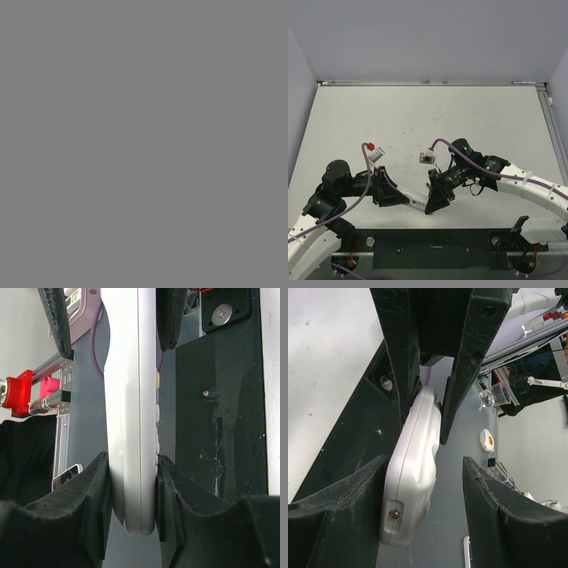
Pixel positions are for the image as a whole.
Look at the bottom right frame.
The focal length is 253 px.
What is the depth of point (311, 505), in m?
0.074
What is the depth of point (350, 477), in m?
0.104
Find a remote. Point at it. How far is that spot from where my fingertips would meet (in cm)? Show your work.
Where the fingertips would meet: pixel (426, 459), depth ≈ 14.9 cm
Remote: pixel (413, 457), depth ≈ 11.2 cm
Ahead = object depth - fingertip depth = 11.2 - 14.9 = -3.7 cm
Right of the fingertips ≈ -0.4 cm
Down from the fingertips ≈ -0.5 cm
Distance = √(ahead² + right² + down²) = √((-3.7)² + (-0.4)² + (-0.5)²) = 3.8 cm
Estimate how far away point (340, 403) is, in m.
0.402
